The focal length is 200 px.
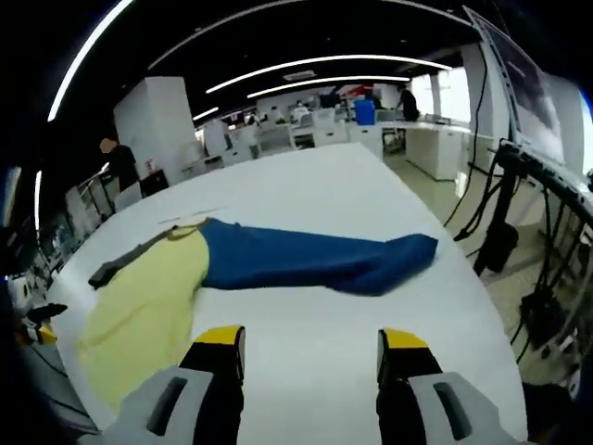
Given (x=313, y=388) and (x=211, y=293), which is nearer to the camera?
(x=313, y=388)

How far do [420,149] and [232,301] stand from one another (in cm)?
320.5

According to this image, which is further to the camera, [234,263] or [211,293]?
[234,263]

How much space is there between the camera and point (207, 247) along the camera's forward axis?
0.302 metres

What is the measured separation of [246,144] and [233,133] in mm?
246

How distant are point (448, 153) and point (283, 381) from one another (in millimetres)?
2946

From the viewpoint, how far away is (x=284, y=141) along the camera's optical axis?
6.910ft

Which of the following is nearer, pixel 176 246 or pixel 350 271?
pixel 350 271

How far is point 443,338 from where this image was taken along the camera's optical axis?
12.4 cm

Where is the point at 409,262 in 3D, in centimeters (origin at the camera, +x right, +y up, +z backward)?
(11.5, -2.9, -19.8)

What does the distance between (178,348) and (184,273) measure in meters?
0.126

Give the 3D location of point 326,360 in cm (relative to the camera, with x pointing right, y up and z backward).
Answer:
(1.7, -10.1, -13.9)

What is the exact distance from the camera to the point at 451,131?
69.80 inches

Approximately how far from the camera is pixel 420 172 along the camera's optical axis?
2498 mm

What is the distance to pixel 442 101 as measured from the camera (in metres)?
2.968

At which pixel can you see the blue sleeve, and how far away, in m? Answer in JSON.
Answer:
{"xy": [315, 260], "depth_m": 0.232}

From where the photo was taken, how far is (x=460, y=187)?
197.0 cm

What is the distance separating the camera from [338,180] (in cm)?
47.2
